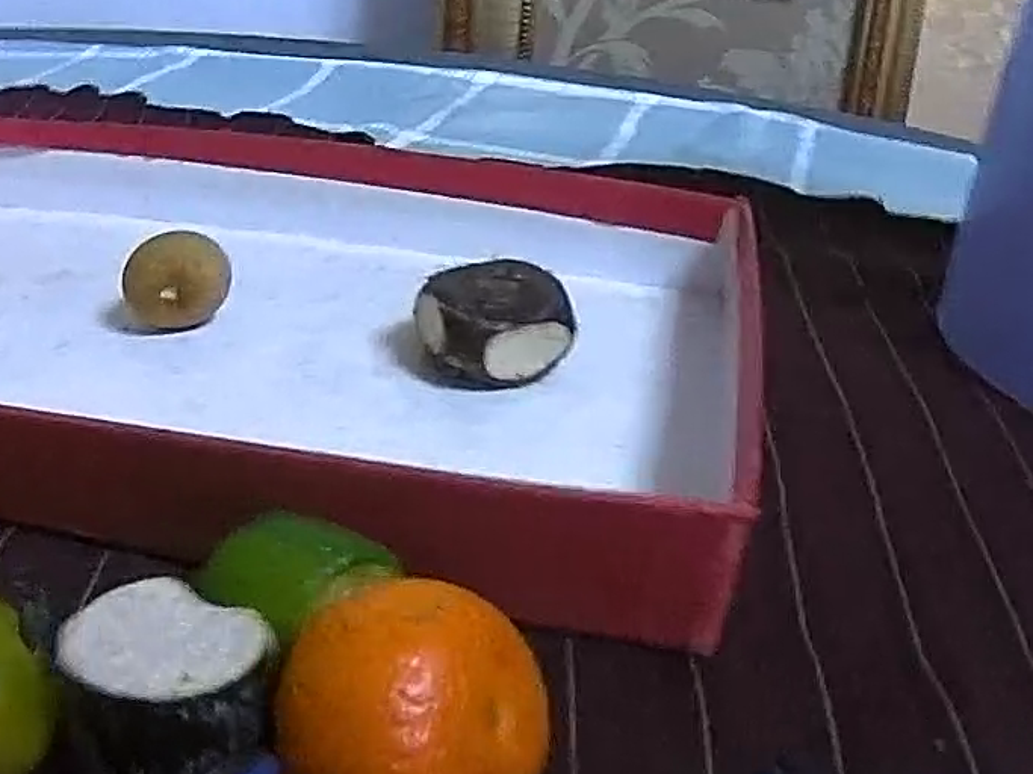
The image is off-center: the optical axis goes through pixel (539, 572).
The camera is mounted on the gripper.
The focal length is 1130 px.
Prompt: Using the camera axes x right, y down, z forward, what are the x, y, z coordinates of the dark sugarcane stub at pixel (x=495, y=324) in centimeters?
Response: (-0.6, -4.2, 27.8)

